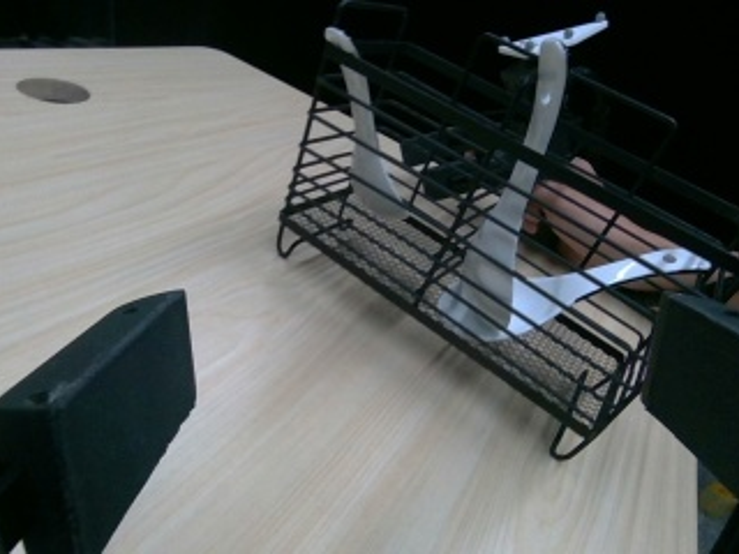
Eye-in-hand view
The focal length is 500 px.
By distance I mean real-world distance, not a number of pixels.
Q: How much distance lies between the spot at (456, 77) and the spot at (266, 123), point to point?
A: 0.238 meters
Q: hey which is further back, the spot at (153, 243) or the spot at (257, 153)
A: the spot at (257, 153)
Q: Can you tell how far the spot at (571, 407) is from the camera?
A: 0.239 meters
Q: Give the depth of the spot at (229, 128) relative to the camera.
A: 0.436 meters
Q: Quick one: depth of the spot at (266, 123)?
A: 0.467 meters
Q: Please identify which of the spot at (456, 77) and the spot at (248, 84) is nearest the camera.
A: the spot at (456, 77)
